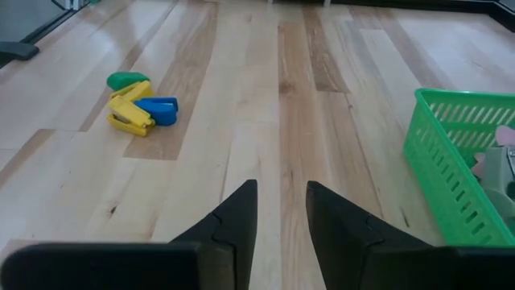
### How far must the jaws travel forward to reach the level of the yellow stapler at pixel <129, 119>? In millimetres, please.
Something like 127 millimetres.

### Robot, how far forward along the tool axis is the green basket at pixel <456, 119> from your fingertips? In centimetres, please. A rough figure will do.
Approximately 12 centimetres.

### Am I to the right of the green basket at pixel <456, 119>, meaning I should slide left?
no

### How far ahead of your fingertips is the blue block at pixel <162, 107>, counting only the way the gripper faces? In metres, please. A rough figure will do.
Still 0.14 metres.

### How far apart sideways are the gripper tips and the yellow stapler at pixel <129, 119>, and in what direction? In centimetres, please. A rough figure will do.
It comes to 12 centimetres left.

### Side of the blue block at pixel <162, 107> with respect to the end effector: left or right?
Left.

